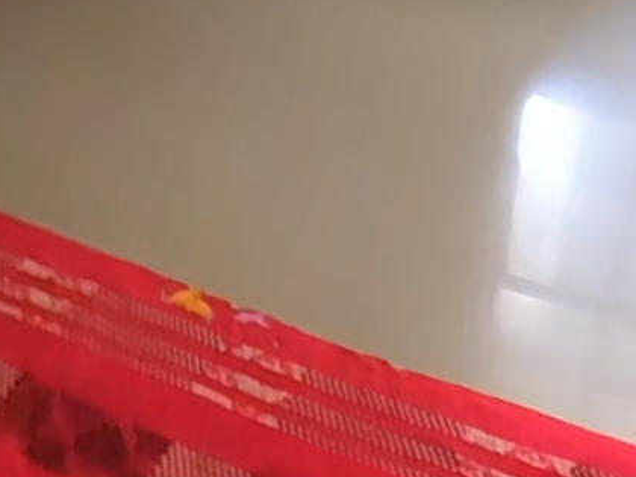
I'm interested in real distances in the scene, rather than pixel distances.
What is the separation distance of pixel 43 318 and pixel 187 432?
0.256 m

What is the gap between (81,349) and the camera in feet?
3.357

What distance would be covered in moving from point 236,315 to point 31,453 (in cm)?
26.9

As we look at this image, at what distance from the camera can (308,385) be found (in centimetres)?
95.8

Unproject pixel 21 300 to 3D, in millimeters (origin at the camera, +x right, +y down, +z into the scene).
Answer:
(-351, 75, 1090)

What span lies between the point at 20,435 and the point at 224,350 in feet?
0.751

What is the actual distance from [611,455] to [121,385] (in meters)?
0.524

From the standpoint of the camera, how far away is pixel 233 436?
0.915m

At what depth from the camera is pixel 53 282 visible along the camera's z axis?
3.682 feet

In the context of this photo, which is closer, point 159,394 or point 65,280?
point 159,394

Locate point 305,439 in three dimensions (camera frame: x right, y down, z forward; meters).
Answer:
(-0.013, 0.209, 0.916)

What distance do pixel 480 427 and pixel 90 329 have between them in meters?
0.461

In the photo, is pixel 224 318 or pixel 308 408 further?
pixel 224 318

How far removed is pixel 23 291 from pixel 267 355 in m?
0.325

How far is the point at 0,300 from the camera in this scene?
43.09 inches

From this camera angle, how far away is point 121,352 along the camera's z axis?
1014 millimetres

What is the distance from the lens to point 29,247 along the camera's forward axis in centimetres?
120.1

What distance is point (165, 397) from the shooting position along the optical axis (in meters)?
0.959

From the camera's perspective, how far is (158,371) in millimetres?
987

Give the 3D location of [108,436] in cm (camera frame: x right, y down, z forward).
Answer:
(-21.6, 20.6, 93.0)
